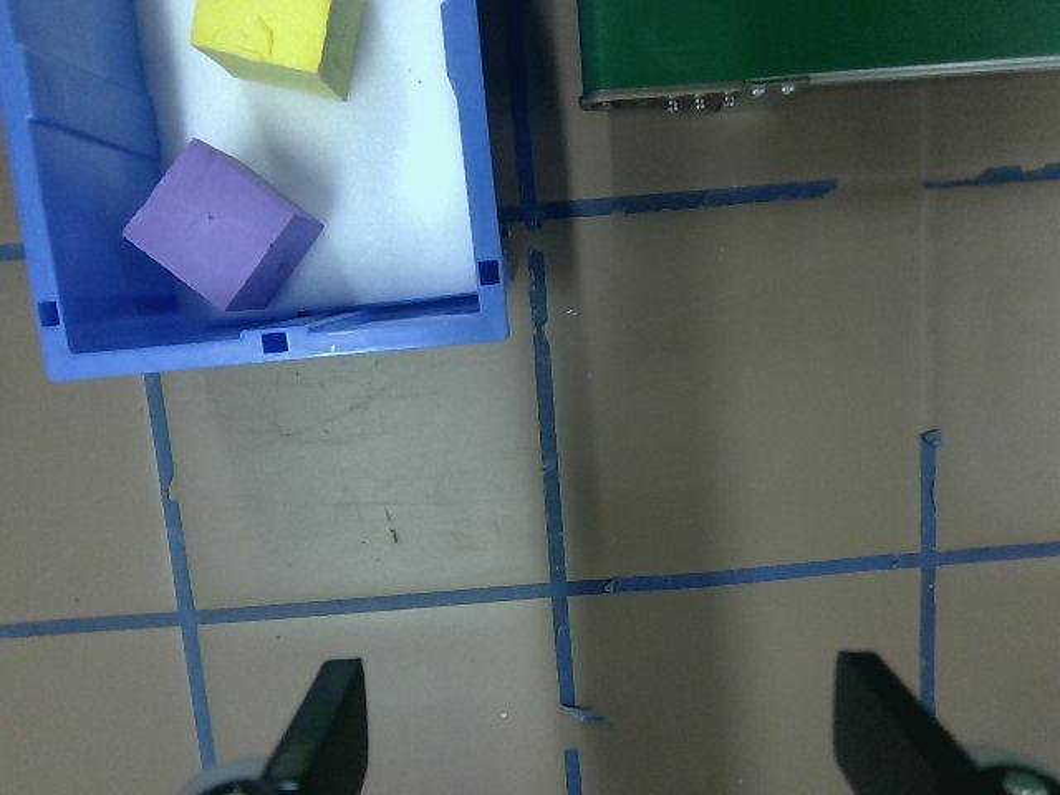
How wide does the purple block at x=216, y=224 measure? 7.7 cm
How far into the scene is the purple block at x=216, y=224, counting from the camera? 36.5 cm
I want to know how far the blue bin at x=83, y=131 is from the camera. 35.2 cm
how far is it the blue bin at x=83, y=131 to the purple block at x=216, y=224 7.0 cm
